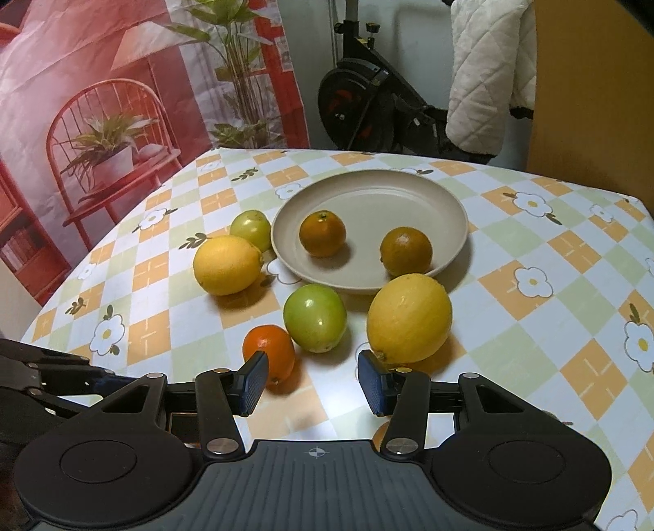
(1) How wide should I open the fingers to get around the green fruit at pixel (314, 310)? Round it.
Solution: Roughly 2 inches.
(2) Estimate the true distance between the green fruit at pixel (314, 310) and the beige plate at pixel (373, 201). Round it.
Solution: 7 inches or so.
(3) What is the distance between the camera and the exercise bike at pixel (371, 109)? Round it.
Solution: Close to 43 inches.
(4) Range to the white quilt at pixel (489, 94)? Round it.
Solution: The depth is 21 inches.
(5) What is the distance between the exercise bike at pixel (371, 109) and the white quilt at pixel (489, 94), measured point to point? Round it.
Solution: roughly 26 inches
